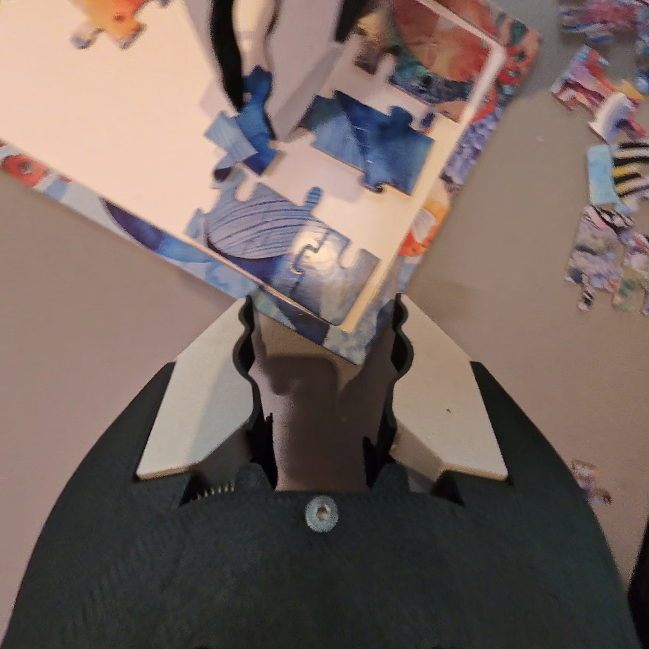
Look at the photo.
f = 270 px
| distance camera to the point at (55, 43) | 14 cm. |
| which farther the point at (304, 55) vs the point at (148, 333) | The point at (148, 333). |
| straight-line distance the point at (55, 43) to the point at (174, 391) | 20 cm. |
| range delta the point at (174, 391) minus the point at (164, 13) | -7 cm. |
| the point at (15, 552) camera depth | 15 cm. |
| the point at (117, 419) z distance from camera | 7 cm. |
